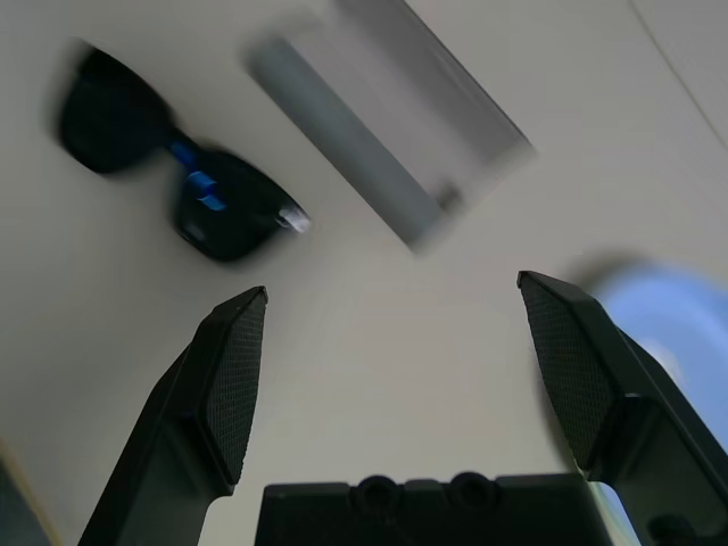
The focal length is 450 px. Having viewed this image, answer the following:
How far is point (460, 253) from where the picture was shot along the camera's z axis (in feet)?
0.958

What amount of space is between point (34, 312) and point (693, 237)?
46.5 centimetres

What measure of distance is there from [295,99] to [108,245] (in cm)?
13.2

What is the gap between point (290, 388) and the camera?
0.239m

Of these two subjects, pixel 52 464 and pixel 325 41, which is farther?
pixel 325 41

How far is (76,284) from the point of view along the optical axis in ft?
0.706

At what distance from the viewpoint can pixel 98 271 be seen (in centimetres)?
22.0

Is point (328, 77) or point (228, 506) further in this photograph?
point (328, 77)

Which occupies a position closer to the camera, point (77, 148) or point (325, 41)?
point (77, 148)

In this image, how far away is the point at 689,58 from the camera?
0.418 metres

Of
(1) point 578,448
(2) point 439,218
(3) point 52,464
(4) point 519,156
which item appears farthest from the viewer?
(4) point 519,156

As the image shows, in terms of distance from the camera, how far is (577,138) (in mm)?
349

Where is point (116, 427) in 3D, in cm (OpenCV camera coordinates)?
(-11.5, 7.3, 20.9)

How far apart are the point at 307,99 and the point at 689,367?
328 mm

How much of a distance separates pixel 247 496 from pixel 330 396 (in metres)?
0.064

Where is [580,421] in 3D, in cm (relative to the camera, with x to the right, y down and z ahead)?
(4.5, 3.0, 9.0)

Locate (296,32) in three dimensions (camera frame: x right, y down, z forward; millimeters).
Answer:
(-40, -154, 284)

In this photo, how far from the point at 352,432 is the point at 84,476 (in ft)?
0.424

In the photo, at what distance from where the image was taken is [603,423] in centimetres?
8.1

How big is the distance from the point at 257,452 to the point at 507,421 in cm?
15.4

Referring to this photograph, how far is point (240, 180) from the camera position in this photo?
0.237 meters

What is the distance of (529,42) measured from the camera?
13.88 inches

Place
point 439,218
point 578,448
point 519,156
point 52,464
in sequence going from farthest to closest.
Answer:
point 519,156
point 439,218
point 52,464
point 578,448
